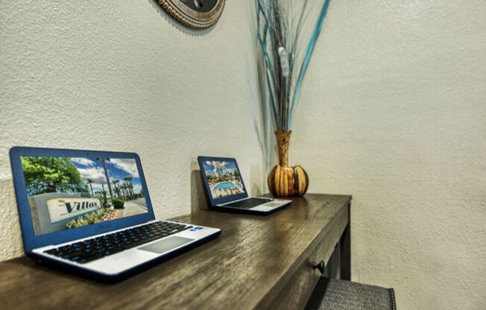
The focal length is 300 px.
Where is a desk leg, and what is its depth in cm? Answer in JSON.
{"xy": [346, 250], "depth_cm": 137.5}
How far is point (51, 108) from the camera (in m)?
0.60
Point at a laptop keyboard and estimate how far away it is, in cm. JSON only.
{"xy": [115, 242], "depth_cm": 52.8}
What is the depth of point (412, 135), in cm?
126.7
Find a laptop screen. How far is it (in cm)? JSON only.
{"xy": [81, 191], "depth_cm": 58.8}
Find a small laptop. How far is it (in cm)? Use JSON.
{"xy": [93, 214], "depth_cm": 59.4}
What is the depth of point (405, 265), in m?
1.28
